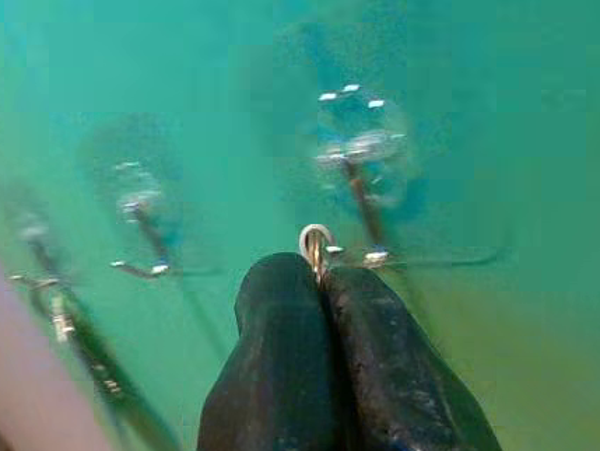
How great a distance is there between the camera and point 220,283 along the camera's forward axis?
164 mm

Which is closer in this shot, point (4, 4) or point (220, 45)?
point (220, 45)

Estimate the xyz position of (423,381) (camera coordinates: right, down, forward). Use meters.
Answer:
(0.014, 0.018, 0.065)

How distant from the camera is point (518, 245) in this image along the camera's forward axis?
0.100 meters

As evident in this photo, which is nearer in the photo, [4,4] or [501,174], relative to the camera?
[501,174]

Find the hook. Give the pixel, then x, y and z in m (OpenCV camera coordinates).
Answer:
(353, 163), at (0.010, -0.012, 0.112)

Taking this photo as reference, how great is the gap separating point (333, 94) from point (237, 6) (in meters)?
0.026

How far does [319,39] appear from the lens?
104mm

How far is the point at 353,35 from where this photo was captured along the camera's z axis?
0.327ft

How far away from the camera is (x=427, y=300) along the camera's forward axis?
0.119 metres

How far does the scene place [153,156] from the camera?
0.506 feet

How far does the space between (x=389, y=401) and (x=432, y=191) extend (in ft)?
0.170

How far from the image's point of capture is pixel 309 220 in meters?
0.126

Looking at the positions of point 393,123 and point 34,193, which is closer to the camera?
point 393,123

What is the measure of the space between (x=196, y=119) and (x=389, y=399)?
0.302 ft

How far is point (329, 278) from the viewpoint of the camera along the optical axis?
0.321 ft

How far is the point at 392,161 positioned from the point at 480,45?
0.026 m

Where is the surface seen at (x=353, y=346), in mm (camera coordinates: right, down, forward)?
(7, 15, 72)
